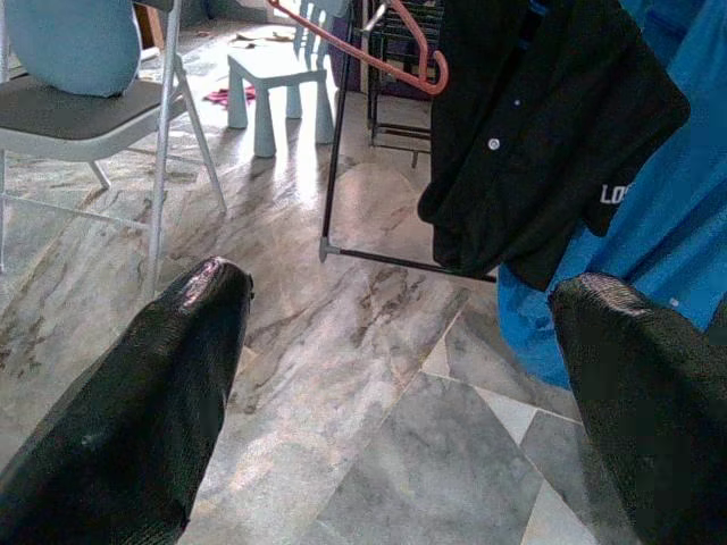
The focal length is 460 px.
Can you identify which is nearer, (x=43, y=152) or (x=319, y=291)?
(x=43, y=152)

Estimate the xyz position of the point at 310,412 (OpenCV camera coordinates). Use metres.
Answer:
(-0.101, 0.276, 0.890)

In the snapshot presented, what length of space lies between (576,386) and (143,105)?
1.065 metres

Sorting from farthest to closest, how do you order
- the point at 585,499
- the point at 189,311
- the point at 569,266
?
the point at 585,499 → the point at 569,266 → the point at 189,311

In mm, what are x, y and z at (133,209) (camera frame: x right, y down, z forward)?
(-667, -174, 1344)

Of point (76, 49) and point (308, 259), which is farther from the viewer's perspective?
point (308, 259)

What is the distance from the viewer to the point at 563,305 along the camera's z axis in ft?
0.315

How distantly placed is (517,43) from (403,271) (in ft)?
2.442

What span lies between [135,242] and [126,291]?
18.8 cm

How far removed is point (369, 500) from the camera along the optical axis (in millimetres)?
777

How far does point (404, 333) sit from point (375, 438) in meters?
0.267

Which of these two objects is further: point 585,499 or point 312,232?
point 312,232

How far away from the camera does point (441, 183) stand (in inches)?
24.76

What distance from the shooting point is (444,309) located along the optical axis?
111.6cm

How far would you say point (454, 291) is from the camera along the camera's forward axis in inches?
45.95

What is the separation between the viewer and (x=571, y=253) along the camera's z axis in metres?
0.666

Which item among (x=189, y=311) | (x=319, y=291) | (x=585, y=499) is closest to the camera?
(x=189, y=311)

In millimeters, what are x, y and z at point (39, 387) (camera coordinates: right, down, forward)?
(-626, 229, 897)

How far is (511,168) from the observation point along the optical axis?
562 mm

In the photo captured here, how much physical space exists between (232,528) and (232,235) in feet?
2.508

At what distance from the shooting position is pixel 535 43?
0.493 meters

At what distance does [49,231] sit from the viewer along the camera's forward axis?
49.16 inches

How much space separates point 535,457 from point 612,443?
2.893 feet
